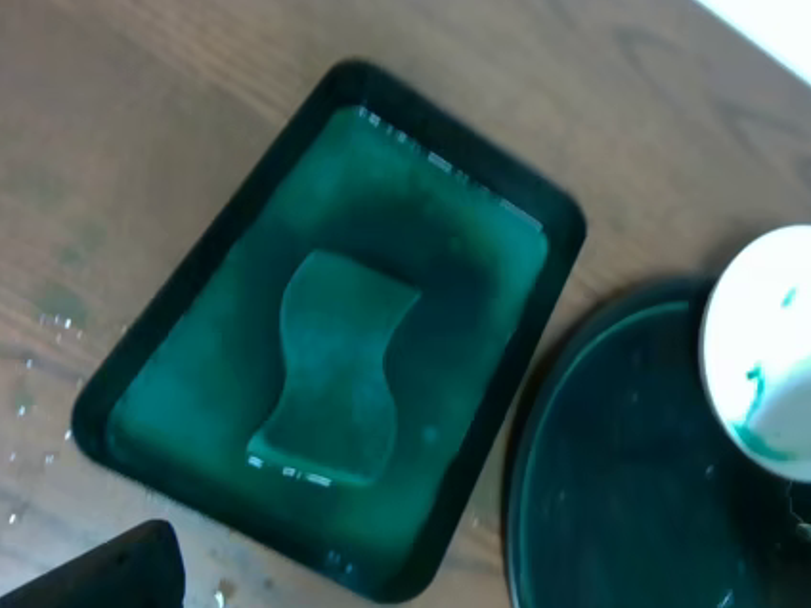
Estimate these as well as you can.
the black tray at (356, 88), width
7.9 inches
